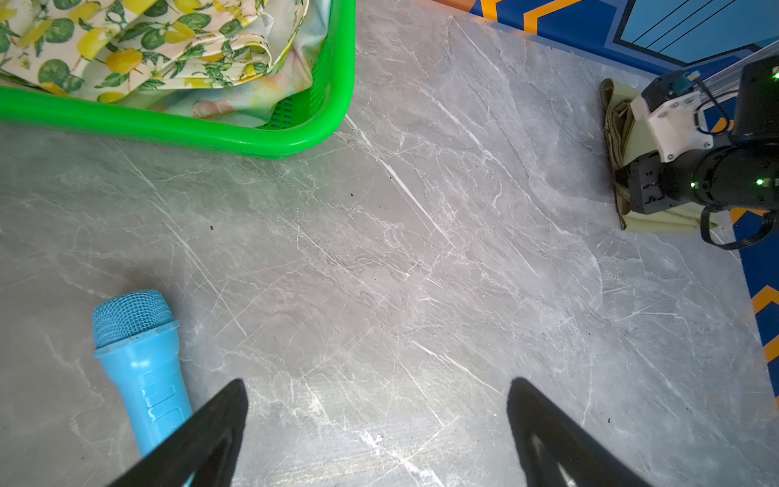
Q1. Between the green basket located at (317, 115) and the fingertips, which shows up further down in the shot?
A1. the fingertips

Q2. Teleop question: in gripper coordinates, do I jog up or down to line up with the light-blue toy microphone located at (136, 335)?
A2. down

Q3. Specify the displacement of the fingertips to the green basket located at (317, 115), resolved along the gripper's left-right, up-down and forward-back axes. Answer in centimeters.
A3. 4.7 centimetres to the left, then 7.3 centimetres up, then 16.0 centimetres forward

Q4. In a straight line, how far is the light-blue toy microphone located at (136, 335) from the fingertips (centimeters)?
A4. 19.2 centimetres

